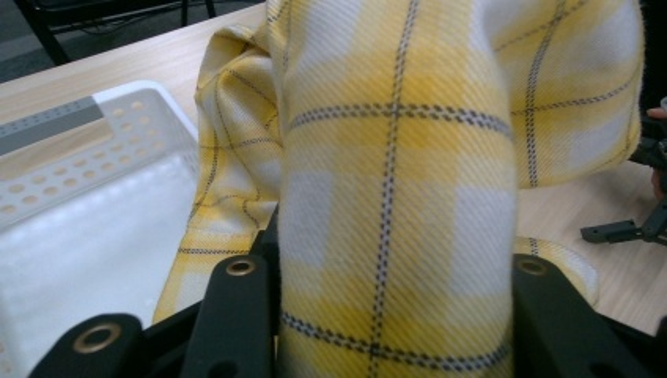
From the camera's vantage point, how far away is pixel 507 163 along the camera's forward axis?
0.062 meters

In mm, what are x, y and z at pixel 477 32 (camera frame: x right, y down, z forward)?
(27, -29, 62)

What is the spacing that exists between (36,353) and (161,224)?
4.39 inches

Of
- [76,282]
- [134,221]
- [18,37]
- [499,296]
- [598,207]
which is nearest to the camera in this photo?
[499,296]

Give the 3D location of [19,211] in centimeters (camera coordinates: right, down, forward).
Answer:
(-24.3, 1.8, 26.3)

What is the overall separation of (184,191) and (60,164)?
0.092 meters

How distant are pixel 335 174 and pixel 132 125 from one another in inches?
10.94

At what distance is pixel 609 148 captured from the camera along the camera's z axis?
99 mm

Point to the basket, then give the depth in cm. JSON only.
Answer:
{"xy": [87, 205], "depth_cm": 28.2}

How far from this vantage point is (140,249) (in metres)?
0.269

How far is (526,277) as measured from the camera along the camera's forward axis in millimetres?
72

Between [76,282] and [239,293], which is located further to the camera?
[76,282]

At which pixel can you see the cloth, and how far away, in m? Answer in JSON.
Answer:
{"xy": [394, 172], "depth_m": 0.060}

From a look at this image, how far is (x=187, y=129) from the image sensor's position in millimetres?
259

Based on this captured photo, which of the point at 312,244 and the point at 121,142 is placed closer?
the point at 312,244

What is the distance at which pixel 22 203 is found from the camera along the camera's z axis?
26.2 cm

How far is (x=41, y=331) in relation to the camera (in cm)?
23.0

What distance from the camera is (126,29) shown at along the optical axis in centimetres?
151.3

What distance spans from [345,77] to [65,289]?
0.931 feet
